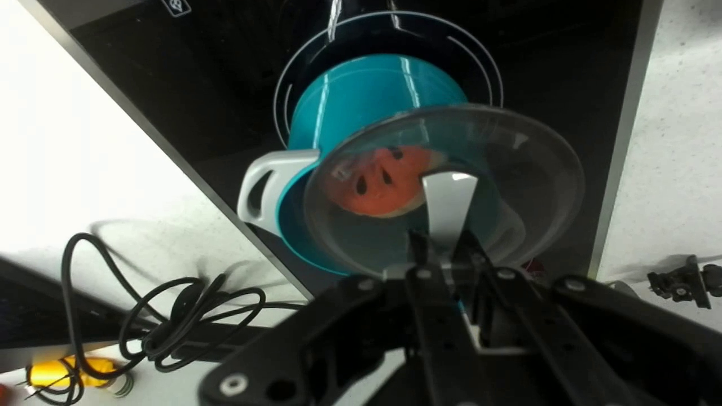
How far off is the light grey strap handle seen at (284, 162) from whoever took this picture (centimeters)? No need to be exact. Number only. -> 17
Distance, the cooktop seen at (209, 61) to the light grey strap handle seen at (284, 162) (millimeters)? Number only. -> 105
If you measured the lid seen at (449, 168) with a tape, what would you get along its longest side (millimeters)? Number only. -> 106
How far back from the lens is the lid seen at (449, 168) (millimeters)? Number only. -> 145
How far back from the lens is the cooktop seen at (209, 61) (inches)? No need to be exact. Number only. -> 9
